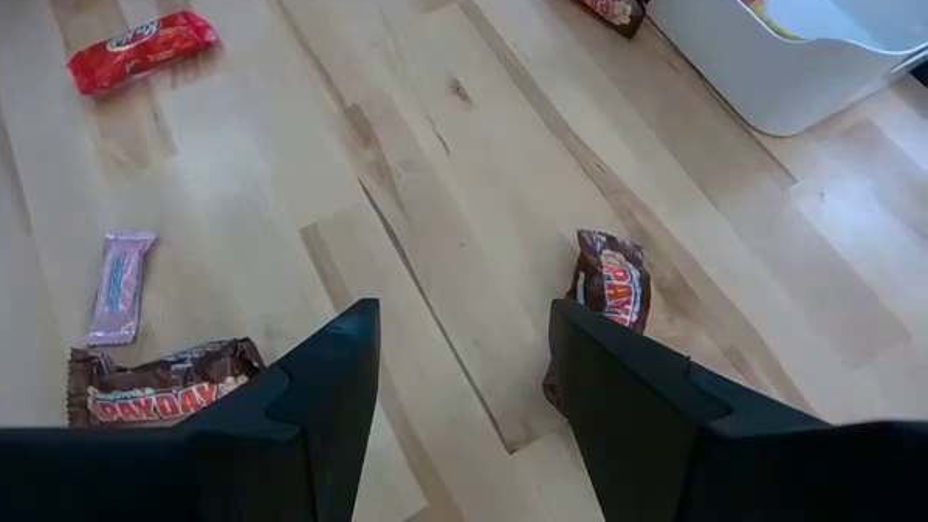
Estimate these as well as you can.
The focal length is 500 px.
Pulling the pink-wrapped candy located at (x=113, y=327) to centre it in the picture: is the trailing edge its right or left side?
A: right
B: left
B
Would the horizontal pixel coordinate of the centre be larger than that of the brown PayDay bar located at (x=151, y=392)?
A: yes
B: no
A
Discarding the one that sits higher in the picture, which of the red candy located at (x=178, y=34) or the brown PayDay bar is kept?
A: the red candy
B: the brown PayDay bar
B
